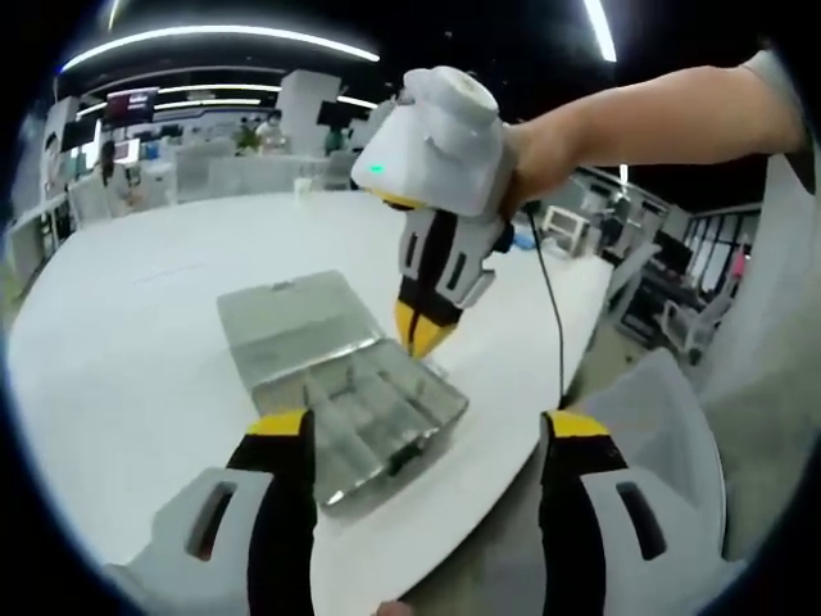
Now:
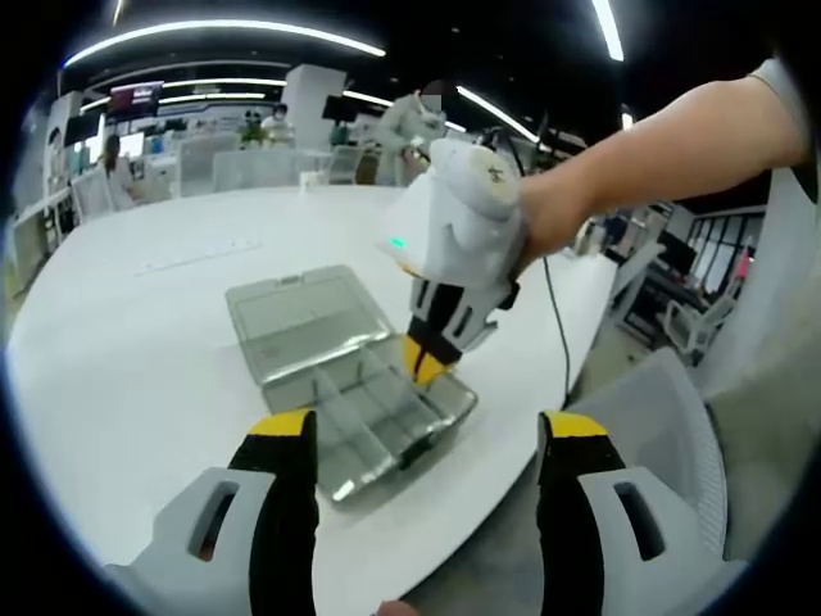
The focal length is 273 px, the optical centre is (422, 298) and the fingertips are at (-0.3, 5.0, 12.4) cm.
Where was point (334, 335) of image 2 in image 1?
[324, 341]
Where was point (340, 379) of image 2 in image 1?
[330, 385]
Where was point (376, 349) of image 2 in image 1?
[366, 354]
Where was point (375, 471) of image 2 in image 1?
[365, 476]
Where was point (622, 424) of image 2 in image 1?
[621, 425]
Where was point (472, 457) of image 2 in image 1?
[463, 463]
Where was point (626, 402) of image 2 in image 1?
[625, 403]
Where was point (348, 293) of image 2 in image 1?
[339, 299]
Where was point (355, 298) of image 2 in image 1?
[346, 304]
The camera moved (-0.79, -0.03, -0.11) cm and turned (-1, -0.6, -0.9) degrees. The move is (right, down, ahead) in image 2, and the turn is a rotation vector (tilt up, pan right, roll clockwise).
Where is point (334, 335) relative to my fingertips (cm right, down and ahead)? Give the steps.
In image 1: (324, 341)
Lens distortion: small
Without the rotation = (324, 341) rotated by (1, 0.6, 0.9) degrees = (327, 334)
Parallax in x = 327 - 334 = -7 px, too small to triangulate
Depth ≈ 27.7 cm
Right of the camera ≈ -9.3 cm
Down from the camera ≈ 4.0 cm
Offset = (right, down, depth) - fingertips = (-9.3, 4.0, 27.7) - (-0.3, 5.0, 12.4) = (-9.0, -1.0, 15.3) cm
Would the fingertips close on that exact spot? no
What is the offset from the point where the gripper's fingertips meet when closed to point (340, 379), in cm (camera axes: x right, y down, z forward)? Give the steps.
In image 1: (330, 385)
Lens distortion: small
Without the rotation = (330, 385) rotated by (1, 0.6, 0.9) degrees = (332, 378)
Parallax in x = 332 - 340 = -8 px, too small to triangulate
Depth ≈ 26.0 cm
Right of the camera ≈ -8.3 cm
Down from the camera ≈ 8.2 cm
Offset = (right, down, depth) - fingertips = (-8.3, 8.2, 26.0) - (-0.3, 5.0, 12.4) = (-8.0, 3.2, 13.6) cm
Would the fingertips close on that exact spot? no
